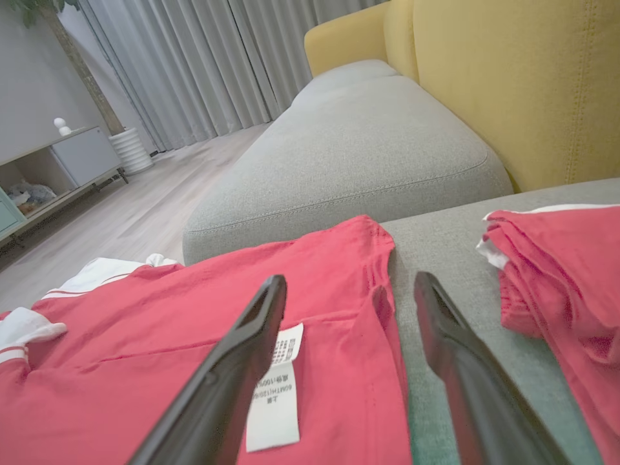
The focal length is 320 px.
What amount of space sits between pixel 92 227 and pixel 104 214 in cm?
21.4

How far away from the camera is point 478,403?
0.195 feet

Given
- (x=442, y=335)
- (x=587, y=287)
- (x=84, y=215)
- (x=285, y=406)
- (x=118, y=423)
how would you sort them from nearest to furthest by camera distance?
(x=442, y=335) → (x=587, y=287) → (x=285, y=406) → (x=118, y=423) → (x=84, y=215)

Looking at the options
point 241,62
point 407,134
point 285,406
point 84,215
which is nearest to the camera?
point 285,406

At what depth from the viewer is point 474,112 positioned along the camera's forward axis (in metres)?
0.605

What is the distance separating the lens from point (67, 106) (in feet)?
9.226

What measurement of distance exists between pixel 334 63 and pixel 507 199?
8.308ft

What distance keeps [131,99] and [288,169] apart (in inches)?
145.91

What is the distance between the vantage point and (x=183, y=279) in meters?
0.295

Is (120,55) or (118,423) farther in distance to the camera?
(120,55)

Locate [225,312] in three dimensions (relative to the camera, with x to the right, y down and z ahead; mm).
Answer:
(-59, 57, 230)

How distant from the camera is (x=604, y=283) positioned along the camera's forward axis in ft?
0.351

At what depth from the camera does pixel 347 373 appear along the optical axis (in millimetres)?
144

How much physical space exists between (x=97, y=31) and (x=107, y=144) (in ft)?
4.597

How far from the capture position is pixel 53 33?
8.917 ft

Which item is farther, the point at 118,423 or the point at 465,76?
the point at 465,76

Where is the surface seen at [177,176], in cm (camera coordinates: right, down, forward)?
(-96.4, -40.6, 249.9)

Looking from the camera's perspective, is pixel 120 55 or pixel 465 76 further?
pixel 120 55

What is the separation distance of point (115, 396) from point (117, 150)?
3257 mm

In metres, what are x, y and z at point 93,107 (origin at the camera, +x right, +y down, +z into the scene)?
(-1.894, -1.093, 3.052)

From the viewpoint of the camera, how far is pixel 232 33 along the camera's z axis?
3154 millimetres

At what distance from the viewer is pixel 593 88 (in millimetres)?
309

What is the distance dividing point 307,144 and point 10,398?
55.3 centimetres
